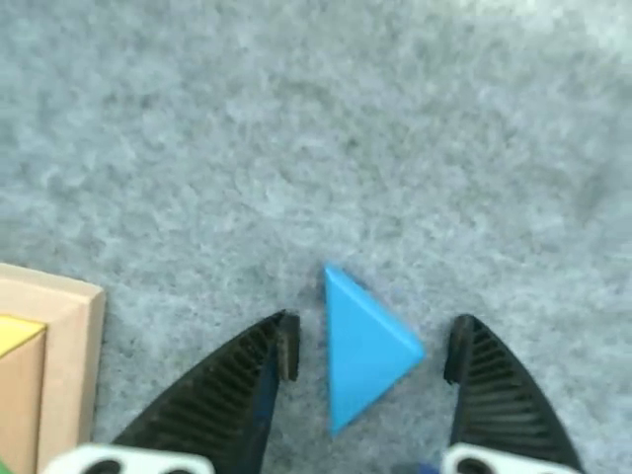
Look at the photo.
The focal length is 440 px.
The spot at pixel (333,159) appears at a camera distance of 10.8 cm.
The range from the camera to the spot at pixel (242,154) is 10.7 cm.
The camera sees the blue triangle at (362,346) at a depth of 11.0 cm.
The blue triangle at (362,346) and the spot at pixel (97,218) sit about 7.3 cm from each other.
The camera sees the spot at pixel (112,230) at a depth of 11.2 cm.
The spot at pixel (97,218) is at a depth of 11.2 cm.
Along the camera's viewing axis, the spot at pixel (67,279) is 11.3 cm out.
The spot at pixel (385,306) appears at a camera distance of 11.7 cm.
